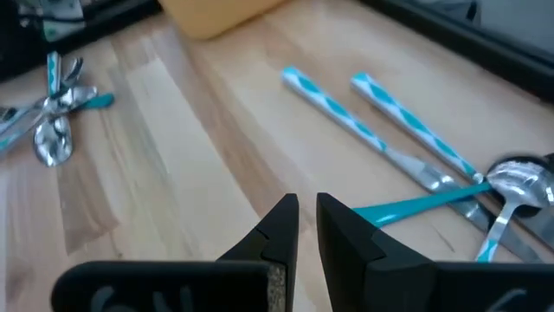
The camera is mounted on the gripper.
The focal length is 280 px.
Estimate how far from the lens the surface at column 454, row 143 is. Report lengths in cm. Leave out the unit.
20.4
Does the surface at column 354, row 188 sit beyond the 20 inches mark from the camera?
No.
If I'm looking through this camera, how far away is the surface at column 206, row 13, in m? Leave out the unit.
0.302
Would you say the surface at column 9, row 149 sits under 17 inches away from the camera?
Yes.
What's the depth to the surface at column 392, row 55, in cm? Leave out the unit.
26.7
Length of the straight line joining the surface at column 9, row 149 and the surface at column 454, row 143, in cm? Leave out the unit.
40.4
